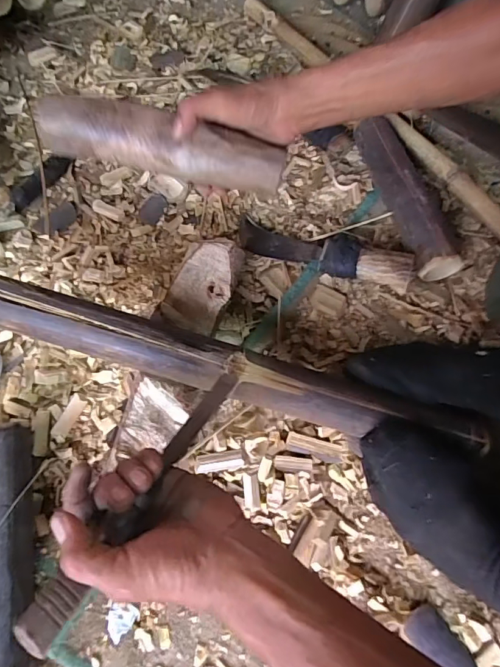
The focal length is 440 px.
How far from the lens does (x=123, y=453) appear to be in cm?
44.5

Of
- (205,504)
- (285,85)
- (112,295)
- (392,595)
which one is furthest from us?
(112,295)

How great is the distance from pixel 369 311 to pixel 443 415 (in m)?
0.154

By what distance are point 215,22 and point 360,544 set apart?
86.2 centimetres

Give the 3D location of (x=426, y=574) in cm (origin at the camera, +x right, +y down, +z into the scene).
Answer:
(17.2, 23.5, 48.6)

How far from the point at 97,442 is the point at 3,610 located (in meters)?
0.167

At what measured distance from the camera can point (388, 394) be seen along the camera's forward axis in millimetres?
481

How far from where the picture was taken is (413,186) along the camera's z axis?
23.01 inches

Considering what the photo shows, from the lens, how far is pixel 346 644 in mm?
281

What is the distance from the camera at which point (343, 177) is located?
651mm

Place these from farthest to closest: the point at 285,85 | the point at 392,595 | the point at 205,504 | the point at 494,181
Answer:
the point at 494,181 → the point at 392,595 → the point at 285,85 → the point at 205,504

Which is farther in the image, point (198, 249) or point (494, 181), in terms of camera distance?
point (494, 181)

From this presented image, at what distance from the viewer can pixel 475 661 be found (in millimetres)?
457

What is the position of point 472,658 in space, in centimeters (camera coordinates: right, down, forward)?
(20.0, 29.1, 45.8)

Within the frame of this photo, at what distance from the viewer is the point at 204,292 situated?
1.695 feet

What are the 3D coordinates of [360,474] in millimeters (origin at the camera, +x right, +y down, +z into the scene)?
(117, 147, 511)

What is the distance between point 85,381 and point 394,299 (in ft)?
1.333

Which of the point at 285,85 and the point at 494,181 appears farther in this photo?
the point at 494,181

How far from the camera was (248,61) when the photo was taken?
0.706m

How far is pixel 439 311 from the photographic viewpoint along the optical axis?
22.86 inches

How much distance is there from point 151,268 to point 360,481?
0.364 meters

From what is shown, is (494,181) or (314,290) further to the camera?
(494,181)

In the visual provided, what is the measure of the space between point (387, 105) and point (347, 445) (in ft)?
1.166
